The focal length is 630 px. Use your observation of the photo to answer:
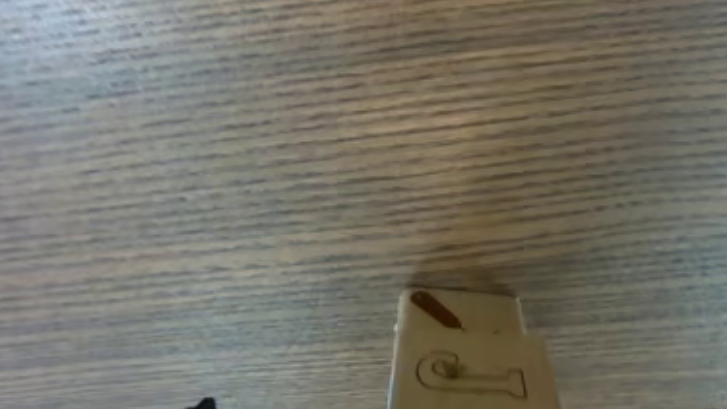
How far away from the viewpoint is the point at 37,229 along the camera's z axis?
16.4 cm

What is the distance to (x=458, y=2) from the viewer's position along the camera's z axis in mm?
128

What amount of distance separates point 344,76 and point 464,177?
0.115 feet

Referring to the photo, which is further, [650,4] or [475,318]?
[475,318]

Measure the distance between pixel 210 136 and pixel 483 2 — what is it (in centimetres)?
6.7

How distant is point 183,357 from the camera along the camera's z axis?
175 millimetres

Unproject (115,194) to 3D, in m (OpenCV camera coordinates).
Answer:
(-0.057, -0.002, 0.157)

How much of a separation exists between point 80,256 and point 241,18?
0.242 ft

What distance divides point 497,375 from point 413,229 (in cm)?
4.2

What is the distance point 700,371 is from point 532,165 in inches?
3.00

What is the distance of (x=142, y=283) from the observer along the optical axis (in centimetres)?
16.6

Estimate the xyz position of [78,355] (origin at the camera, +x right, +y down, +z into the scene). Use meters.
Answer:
(-0.074, 0.040, 0.178)

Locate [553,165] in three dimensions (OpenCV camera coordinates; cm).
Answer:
(4.4, -0.9, 13.9)

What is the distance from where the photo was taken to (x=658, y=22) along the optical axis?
0.123 meters

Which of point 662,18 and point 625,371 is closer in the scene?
point 662,18

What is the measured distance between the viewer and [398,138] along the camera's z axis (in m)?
0.142

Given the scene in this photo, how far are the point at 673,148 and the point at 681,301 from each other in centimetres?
4.2

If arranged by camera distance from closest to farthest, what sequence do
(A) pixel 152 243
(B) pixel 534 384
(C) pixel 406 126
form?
(B) pixel 534 384 → (C) pixel 406 126 → (A) pixel 152 243

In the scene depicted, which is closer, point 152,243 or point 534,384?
point 534,384

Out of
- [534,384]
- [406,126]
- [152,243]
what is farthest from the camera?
[152,243]

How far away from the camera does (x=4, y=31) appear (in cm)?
14.4

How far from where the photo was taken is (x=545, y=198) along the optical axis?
0.143 metres

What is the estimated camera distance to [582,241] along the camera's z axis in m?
0.146
